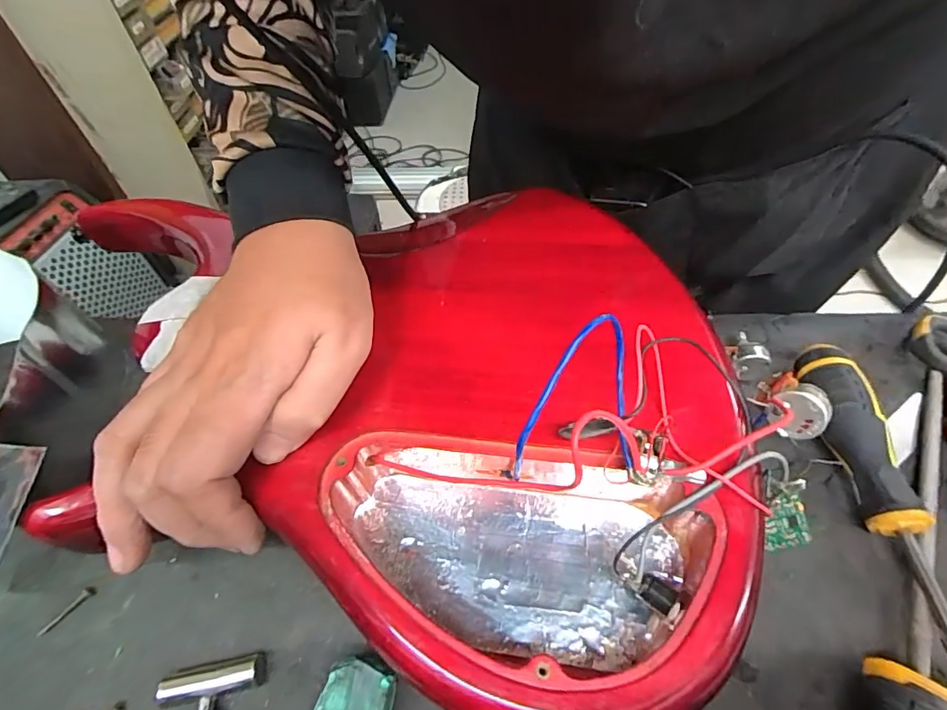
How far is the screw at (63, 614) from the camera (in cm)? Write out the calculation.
Edge pixels: (36, 636), (95, 587)
Physical size ~ 3.7 cm
Size in the image = sqrt((95 - 36)**2 + (636 - 587)**2) = 77 px
Focal length ~ 480 px
Depth = focal length * physical size / size in the image = 480 * 3.7 / 77 = 23.1 cm
